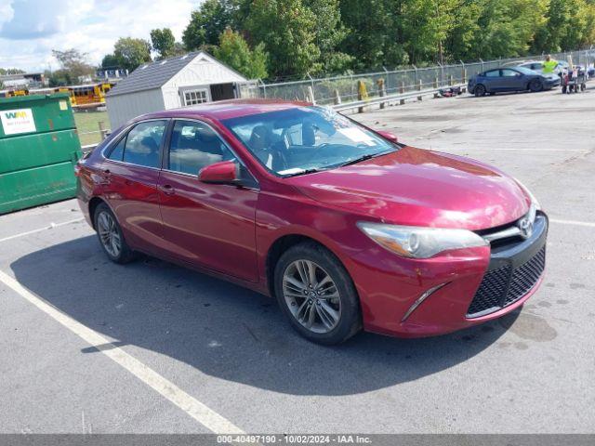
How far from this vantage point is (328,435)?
112 inches

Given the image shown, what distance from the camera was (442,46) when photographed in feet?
158

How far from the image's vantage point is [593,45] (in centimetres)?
7562

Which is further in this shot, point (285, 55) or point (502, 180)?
point (285, 55)

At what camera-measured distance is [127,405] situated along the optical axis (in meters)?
3.30

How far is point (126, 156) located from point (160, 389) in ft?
9.21

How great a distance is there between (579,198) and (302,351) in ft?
16.0

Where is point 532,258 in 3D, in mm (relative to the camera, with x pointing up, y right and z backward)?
(-232, 1523, -3510)

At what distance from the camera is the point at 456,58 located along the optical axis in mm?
51312

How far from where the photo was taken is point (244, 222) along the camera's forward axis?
3990 millimetres

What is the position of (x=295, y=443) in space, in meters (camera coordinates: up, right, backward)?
(-1.15, -0.01, -2.81)

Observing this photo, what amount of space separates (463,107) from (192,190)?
20.5 metres

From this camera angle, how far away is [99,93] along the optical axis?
61.7m

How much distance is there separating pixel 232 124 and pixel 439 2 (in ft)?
149

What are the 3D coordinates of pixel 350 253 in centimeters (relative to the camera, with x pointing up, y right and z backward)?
(-18, 33, -330)

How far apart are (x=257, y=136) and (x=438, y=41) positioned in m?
45.4

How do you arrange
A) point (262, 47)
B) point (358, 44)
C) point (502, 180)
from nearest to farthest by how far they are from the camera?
point (502, 180) < point (262, 47) < point (358, 44)

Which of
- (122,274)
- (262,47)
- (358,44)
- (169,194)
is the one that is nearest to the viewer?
(169,194)

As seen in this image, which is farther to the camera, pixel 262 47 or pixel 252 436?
pixel 262 47

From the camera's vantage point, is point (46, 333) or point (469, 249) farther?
point (46, 333)

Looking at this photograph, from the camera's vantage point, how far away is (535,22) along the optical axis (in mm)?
55250

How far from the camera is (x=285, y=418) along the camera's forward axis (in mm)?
3012

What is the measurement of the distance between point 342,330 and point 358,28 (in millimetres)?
46001
